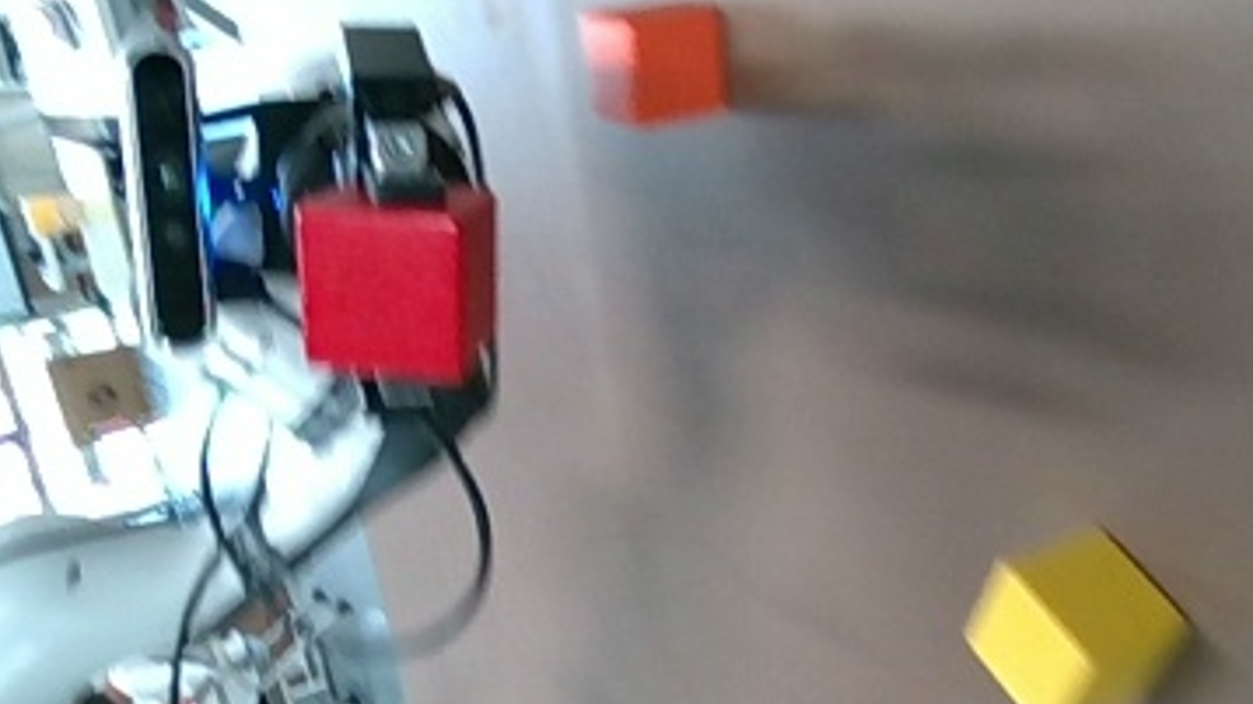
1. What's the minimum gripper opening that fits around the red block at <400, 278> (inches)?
approximately 2.8 in
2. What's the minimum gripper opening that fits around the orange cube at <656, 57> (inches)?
approximately 2.5 in
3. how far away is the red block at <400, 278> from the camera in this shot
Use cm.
approximately 47.9 cm
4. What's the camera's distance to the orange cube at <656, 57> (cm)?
approximately 62.9 cm
